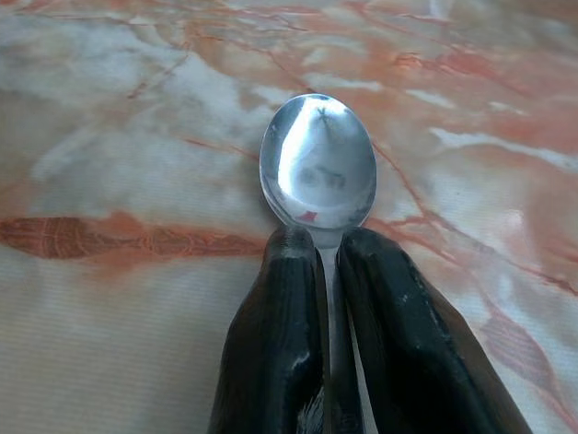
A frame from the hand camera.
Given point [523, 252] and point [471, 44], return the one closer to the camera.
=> The nearer one is point [523, 252].
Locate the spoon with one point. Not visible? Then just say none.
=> [318, 161]
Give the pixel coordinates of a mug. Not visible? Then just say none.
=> none
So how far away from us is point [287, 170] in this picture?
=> Looks like 131 mm.
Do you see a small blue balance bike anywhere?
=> no
